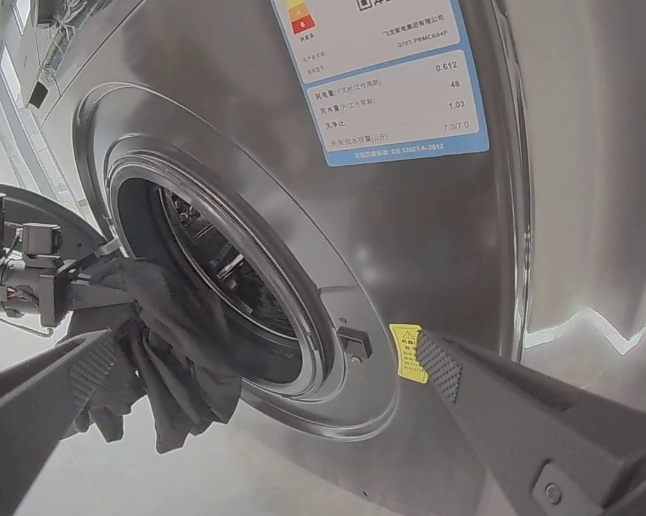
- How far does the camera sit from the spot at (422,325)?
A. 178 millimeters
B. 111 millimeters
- A.
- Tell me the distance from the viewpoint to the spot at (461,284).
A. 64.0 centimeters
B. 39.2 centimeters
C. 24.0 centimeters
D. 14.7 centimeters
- D.
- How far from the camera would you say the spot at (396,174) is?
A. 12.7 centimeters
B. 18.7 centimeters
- A.
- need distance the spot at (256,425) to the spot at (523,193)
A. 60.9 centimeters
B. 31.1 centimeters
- A.
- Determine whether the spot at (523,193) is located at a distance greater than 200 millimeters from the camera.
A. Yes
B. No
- B.
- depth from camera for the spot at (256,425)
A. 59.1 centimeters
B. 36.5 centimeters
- A.
